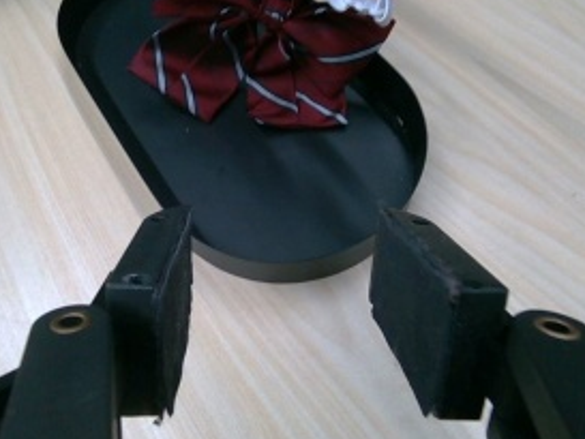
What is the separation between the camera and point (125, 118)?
0.971ft

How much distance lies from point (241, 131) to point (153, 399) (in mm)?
232

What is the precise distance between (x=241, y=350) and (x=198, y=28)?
0.612ft

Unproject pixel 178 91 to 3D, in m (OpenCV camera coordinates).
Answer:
(-0.072, -0.081, 0.286)

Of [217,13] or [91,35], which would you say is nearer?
[217,13]

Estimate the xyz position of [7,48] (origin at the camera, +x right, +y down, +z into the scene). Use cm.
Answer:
(-22.1, -13.3, 33.3)

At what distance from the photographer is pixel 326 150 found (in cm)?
28.3

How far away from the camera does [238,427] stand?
21.5 cm

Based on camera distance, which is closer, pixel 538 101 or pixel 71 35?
pixel 538 101

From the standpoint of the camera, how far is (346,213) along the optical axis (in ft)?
0.87

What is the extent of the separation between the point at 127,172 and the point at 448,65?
220mm

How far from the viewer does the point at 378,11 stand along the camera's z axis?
196 mm

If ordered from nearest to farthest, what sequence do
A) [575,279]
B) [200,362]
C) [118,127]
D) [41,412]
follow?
[41,412] < [200,362] < [575,279] < [118,127]

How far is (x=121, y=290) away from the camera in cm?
6.9

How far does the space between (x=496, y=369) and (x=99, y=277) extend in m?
0.22

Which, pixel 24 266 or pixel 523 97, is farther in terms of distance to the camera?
pixel 523 97

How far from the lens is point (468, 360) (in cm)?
7.6

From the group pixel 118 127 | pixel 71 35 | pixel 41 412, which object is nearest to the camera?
pixel 41 412

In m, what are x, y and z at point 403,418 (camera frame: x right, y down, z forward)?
(0.049, 0.089, 0.217)

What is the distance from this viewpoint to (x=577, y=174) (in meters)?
0.28

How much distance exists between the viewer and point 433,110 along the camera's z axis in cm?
30.0

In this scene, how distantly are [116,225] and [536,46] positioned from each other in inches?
11.62

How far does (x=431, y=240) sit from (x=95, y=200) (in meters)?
0.23
